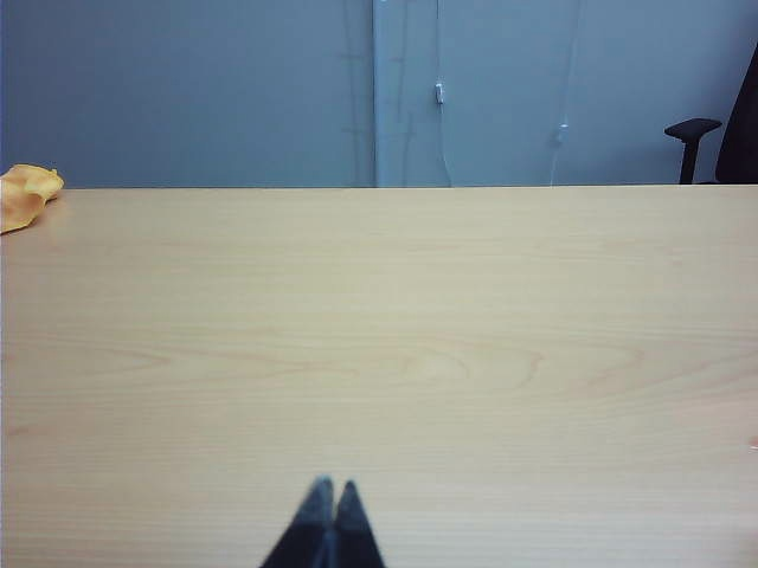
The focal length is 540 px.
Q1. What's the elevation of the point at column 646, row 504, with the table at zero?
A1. It's 0.000 metres up.

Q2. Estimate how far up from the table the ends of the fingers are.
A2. The tips are 0.152 metres up.

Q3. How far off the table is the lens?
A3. The camera is at 0.231 metres.

